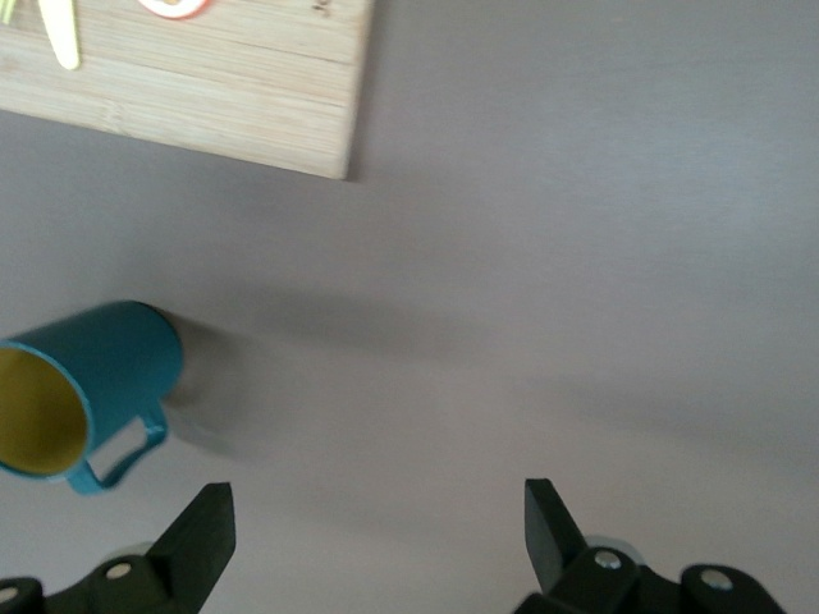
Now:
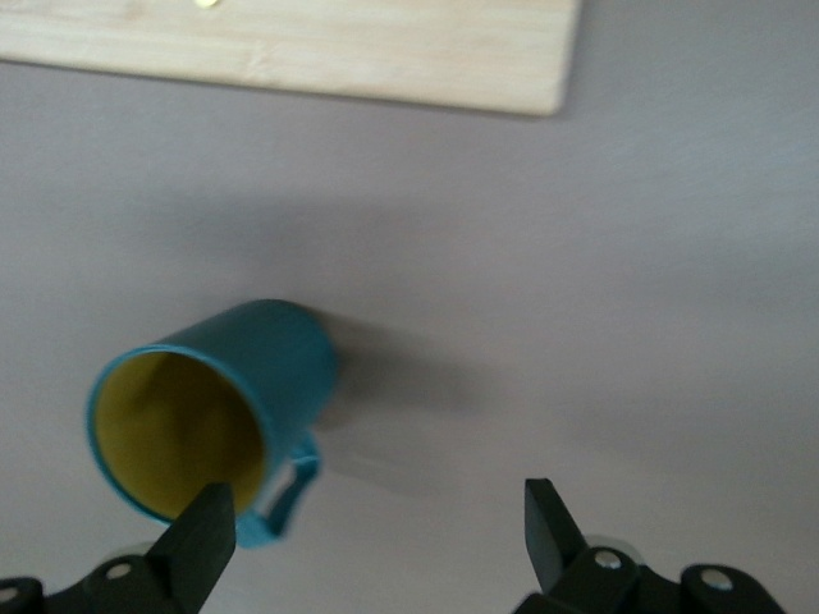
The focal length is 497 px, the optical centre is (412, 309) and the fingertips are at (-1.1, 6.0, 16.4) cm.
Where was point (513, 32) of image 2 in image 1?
[305, 117]
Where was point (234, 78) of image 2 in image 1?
[93, 128]
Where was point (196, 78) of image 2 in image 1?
[62, 124]
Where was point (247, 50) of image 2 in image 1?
[102, 107]
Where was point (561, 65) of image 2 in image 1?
[340, 145]
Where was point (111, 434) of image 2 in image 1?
out of view
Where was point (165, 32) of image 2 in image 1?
[36, 86]
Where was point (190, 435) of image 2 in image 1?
[46, 409]
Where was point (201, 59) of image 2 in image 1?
[66, 110]
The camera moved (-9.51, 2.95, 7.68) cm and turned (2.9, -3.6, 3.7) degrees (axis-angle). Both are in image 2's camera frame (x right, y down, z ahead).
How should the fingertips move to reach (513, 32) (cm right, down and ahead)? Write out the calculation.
Same point in image 1: (305, 117)
Lens distortion: small
Corrected for the turn = (305, 117) rotated by (-2.9, 3.6, -3.7) degrees = (328, 154)
Shift in x = 328 - 513 = -185 px
Pixels from centre = 328 - 412 = -84 px
Depth = (focal length · move right - pixels from centre · move ahead) / shift = (497 · (-9.51) - (-84) · 7.68) / (-185) = (-4726.47 - (-645.12)) / (-185) = -4081.35 / (-185) = 22.1 cm
Right of the camera = (x - centre x) · depth / focal length = (513 - 412) · 22.1 / 497 = 4.5 cm
Down from the camera = (y - centre y) · depth / focal length = (32 - 309) · 22.1 / 497 = -12.3 cm
From the fingertips = (right, down, depth) - fingertips = (4.5, -12.3, 22.1) - (-1.1, 6.0, 16.4) = (5.6, -18.3, 5.7) cm
Between the fingers? no
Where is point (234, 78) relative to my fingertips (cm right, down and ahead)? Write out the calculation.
Same point in image 1: (93, 128)
Lens distortion: small
Corrected for the turn = (93, 128) rotated by (-2.9, 3.6, -3.7) degrees = (130, 181)
Shift in x = 130 - 234 = -104 px
Pixels from centre = 130 - 412 = -282 px
Depth = (focal length · move right - pixels from centre · move ahead) / shift = (497 · (-9.51) - (-282) · 7.68) / (-104) = (-4726.47 - (-2165.76)) / (-104) = -2560.71 / (-104) = 24.6 cm
Right of the camera = (x - centre x) · depth / focal length = (234 - 412) · 24.6 / 497 = -8.8 cm
Down from the camera = (y - centre y) · depth / focal length = (78 - 309) · 24.6 / 497 = -11.4 cm
From the fingertips = (right, down, depth) - fingertips = (-8.8, -11.4, 24.6) - (-1.1, 6.0, 16.4) = (-7.7, -17.4, 8.2) cm
Between the fingers? no
